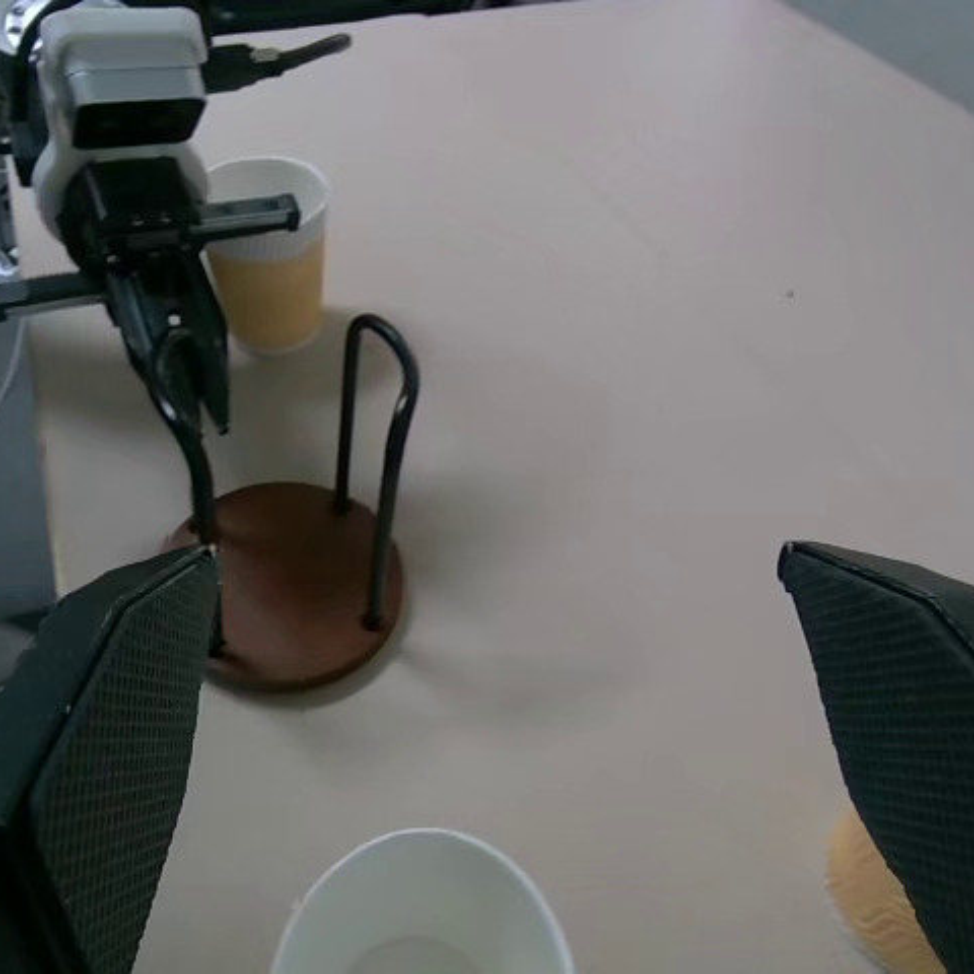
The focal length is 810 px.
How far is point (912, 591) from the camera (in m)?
0.078
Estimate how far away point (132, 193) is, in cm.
28.2
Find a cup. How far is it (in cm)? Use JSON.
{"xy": [425, 901], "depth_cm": 22.9}
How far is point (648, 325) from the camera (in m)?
0.472
